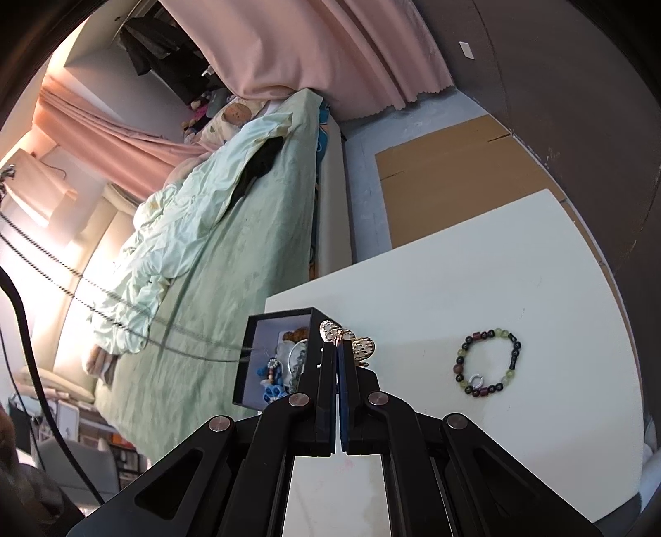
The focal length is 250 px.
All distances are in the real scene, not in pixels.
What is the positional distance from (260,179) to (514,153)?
3.124 feet

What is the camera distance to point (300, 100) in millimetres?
981

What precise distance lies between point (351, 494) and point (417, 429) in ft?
0.689

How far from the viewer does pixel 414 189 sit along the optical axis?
3.034ft

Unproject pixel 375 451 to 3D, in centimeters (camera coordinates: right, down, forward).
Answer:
(1.2, 5.1, 6.5)

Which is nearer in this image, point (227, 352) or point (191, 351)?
point (227, 352)

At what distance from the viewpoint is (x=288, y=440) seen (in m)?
0.061

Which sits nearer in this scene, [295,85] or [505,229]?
[505,229]

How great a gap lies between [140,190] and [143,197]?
0.085m

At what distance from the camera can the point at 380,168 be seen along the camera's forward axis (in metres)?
1.101

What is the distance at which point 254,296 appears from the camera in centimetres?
42.3

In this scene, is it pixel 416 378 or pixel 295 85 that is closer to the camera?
pixel 416 378

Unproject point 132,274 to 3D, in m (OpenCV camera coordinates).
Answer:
(-0.815, -0.044, 0.792)

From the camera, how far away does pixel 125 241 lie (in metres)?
1.660

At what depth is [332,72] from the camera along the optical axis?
3.318 ft

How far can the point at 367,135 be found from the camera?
131.4 cm

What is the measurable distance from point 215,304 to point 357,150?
1196 millimetres
